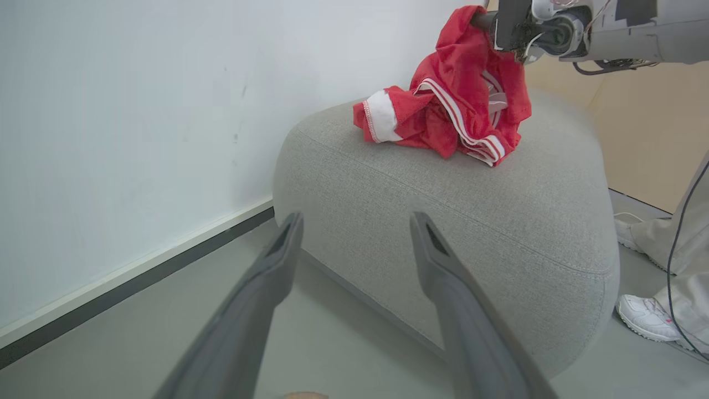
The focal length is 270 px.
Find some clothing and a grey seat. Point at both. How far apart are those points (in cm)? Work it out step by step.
Clothing: at (461, 110), depth ≈ 36.4 cm
Grey seat: at (520, 214), depth ≈ 33.7 cm
Difference in the image plane ≈ 15.6 cm
Depth difference = 36.4 − 33.7 = 2.7 cm
Straight-line distance = √(difference in the image plane² + depth difference²) = √(15.6² + 2.7²) = 15.8 cm
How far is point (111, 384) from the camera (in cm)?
37.6
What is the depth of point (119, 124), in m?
0.37
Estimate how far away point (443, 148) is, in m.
0.39
